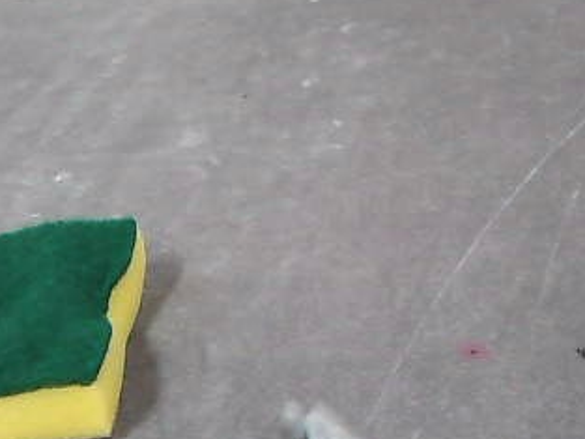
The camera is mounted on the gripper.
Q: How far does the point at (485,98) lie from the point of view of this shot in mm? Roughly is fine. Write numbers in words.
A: Four hundred sixty-four millimetres
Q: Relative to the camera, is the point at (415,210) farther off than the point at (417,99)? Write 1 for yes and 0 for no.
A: 0
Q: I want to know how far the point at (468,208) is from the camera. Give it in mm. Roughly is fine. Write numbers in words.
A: Three hundred seventy-seven millimetres
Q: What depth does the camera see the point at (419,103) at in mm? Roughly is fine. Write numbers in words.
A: Four hundred seventy-one millimetres
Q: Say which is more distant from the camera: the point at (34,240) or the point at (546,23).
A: The point at (546,23)
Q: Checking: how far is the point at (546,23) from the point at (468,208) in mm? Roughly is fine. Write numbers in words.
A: Two hundred ten millimetres
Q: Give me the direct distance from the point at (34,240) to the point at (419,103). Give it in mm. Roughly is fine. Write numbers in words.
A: Two hundred twenty-seven millimetres
